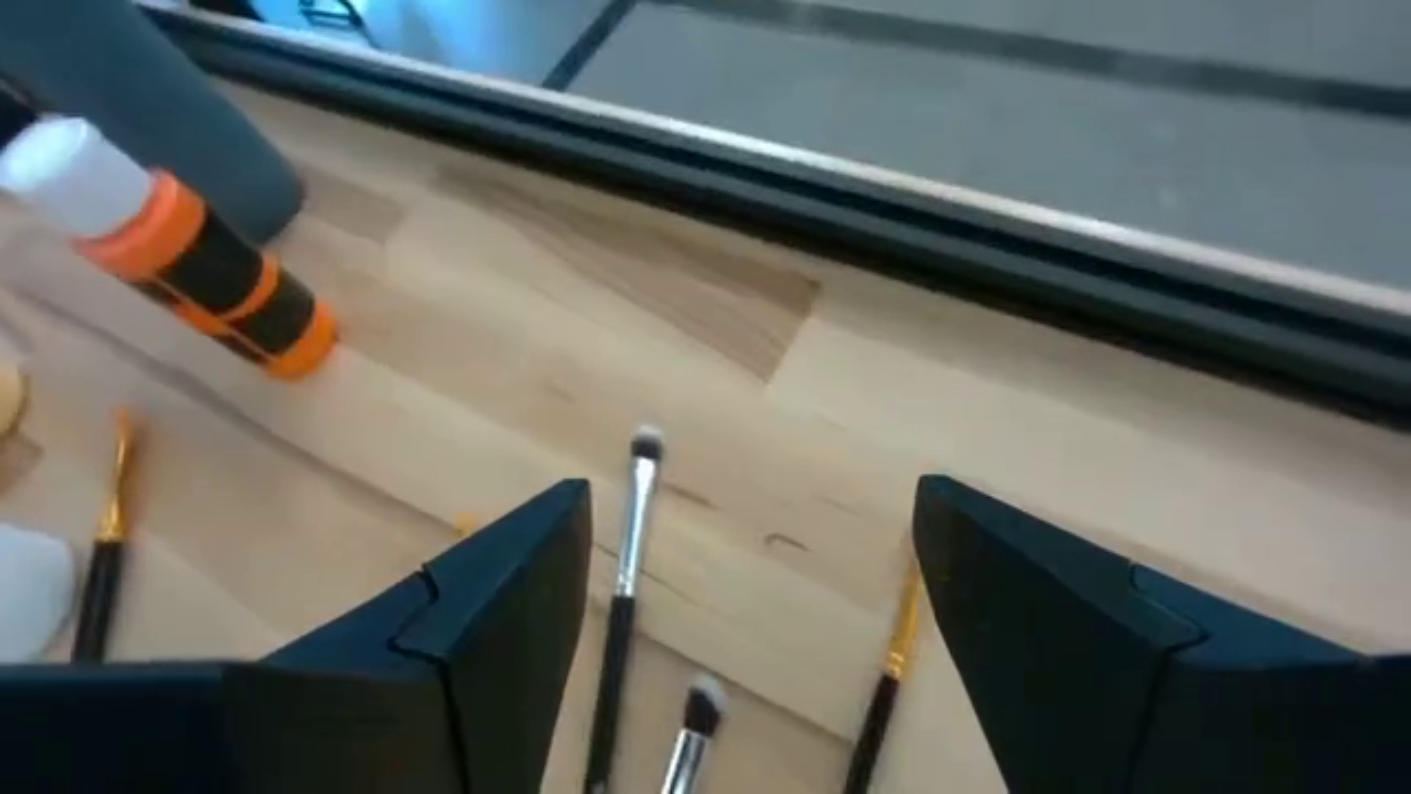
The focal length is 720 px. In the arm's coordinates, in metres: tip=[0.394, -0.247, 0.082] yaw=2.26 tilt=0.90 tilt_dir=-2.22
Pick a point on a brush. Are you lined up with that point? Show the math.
Brush: at (649, 448)
Going straight down, the gripper lands at: (836, 623)
Gap right in the picture ≈ -0.050 m
Gap up in the picture ≈ 0.052 m
Picture right, in the arm's axes = (cos(yaw), sin(yaw)) = (cos(2.26), sin(2.26)) = (-0.636, 0.772)
Picture up, in the arm's axes = (-sin(yaw), cos(yaw)) = (-0.772, -0.636)
Move = gap right · picture right + gap up · picture up = -0.050 · (-0.636, 0.772) + 0.052 · (-0.772, -0.636) = (-0.008, -0.072) m
Goal = tip + move = (0.394, -0.247) + (-0.008, -0.072) = (0.386, -0.319) m
Length of the move = √((-0.008)² + (-0.072)²) = 0.072 m
Lined up (within 0.02 m)? 0.072 ≥ 0.02, so no
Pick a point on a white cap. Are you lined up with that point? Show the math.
White cap: at (71, 175)
Going straight down, the gripper lands at: (836, 623)
Gap right in the picture ≈ -0.180 m
Gap up in the picture ≈ 0.103 m
Picture right, in the arm's axes = (cos(yaw), sin(yaw)) = (cos(2.26), sin(2.26)) = (-0.636, 0.772)
Picture up, in the arm's axes = (-sin(yaw), cos(yaw)) = (-0.772, -0.636)
Move = gap right · picture right + gap up · picture up = -0.180 · (-0.636, 0.772) + 0.103 · (-0.772, -0.636) = (0.035, -0.204) m
Goal = tip + move = (0.394, -0.247) + (0.035, -0.204) = (0.429, -0.451) m
Length of the move = √(0.035² + (-0.204)²) = 0.207 m
Lined up (within 0.02 m)? 0.207 ≥ 0.02, so no
